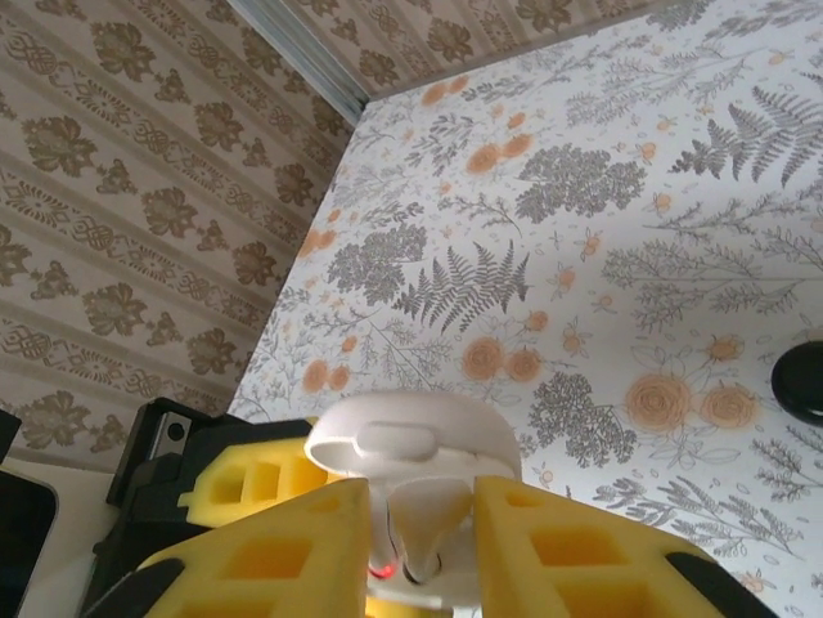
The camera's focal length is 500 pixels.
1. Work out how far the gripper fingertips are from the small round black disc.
11.2 in
